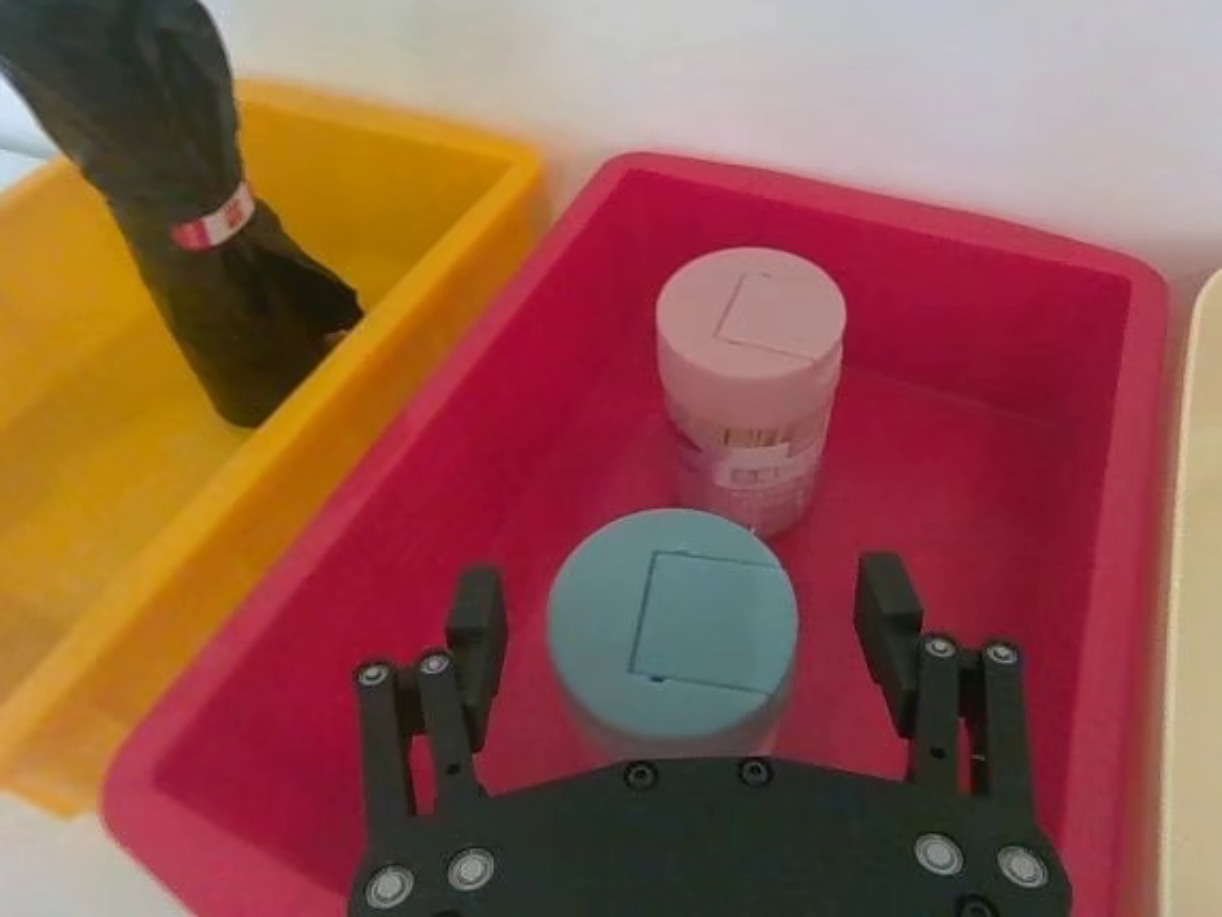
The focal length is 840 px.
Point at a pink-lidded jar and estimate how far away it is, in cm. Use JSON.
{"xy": [750, 385], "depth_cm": 20.6}
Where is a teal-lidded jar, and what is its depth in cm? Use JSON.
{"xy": [674, 631], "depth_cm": 15.9}
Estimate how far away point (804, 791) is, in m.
0.11
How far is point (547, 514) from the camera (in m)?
0.28
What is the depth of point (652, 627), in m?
0.16
